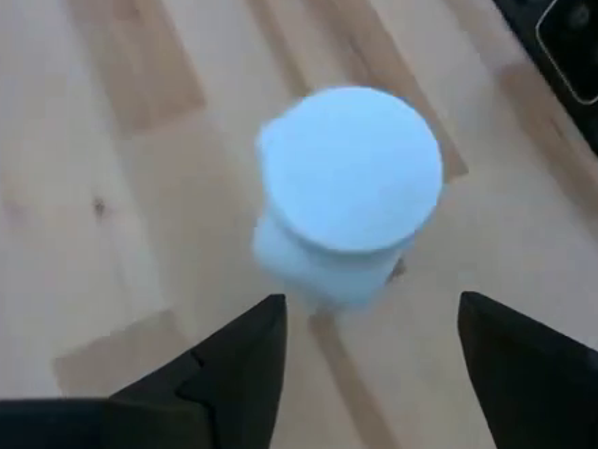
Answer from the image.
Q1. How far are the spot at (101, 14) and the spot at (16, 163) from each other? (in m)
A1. ~0.08 m

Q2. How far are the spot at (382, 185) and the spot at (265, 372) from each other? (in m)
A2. ~0.04 m

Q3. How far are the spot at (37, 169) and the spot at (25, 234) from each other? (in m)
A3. ~0.03 m

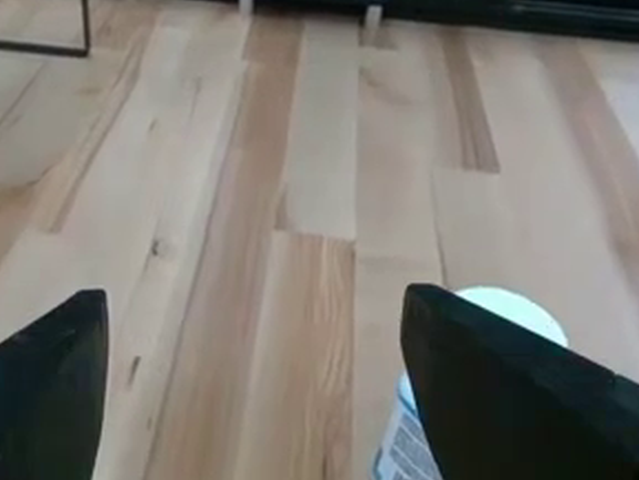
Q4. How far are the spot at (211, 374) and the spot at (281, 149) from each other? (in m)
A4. ~0.18 m

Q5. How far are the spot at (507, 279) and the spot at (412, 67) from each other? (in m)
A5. ~0.23 m

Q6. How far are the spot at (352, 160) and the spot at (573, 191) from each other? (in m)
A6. ~0.13 m

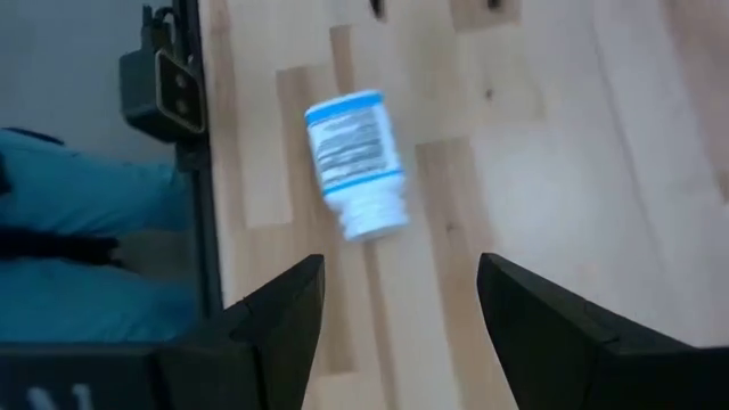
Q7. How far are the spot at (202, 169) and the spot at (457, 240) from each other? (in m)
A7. ~0.18 m

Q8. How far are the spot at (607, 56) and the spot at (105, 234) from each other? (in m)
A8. ~0.78 m

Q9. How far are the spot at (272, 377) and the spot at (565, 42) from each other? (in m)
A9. ~0.27 m

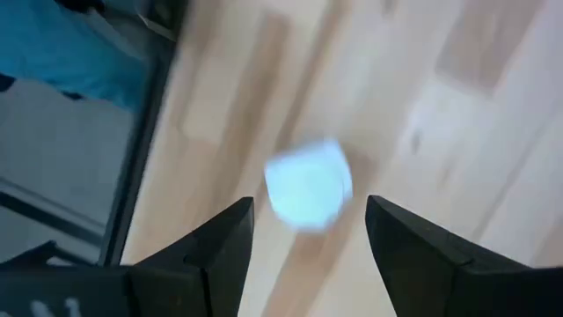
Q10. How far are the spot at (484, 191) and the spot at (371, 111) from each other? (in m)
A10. ~0.10 m

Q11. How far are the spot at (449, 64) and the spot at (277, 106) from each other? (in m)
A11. ~0.13 m

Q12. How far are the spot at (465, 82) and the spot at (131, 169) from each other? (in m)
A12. ~0.27 m

